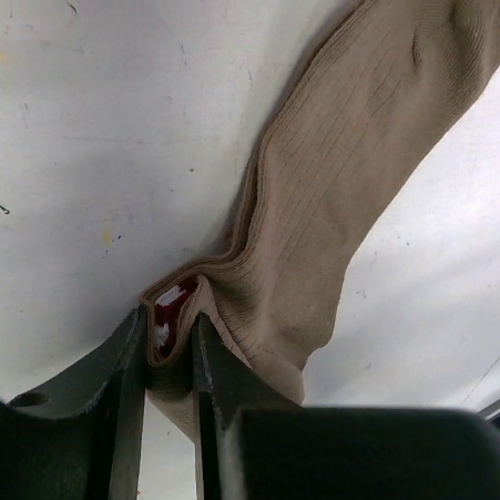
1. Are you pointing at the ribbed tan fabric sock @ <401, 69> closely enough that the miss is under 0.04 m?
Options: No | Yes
No
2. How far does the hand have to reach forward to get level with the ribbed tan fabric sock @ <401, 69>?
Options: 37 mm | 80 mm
80 mm
